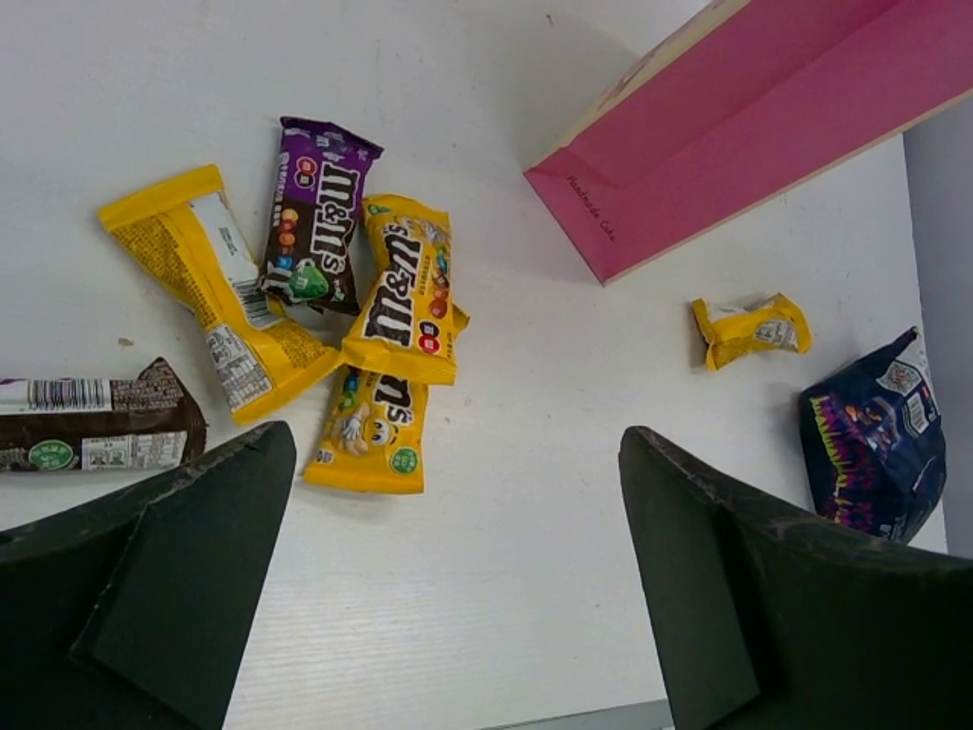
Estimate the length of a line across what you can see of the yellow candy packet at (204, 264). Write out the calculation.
Actual size ≈ 13.0 cm
Edges: (152, 186), (293, 397)
Apparent size = √((293 − 152)² + (397 − 186)²) = 254 px
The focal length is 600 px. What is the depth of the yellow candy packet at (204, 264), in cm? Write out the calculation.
Depth = focal length × actual size ÷ apparent size = 600 × 13.0 ÷ 254 = 30.7 cm
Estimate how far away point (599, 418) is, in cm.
45.1
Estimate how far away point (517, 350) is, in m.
0.42
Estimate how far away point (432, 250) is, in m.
0.36
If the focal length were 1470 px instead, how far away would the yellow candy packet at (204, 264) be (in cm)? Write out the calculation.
Depth = focal length × actual size ÷ apparent size = 1470 × 13.0 ÷ 254 = 75.2 cm
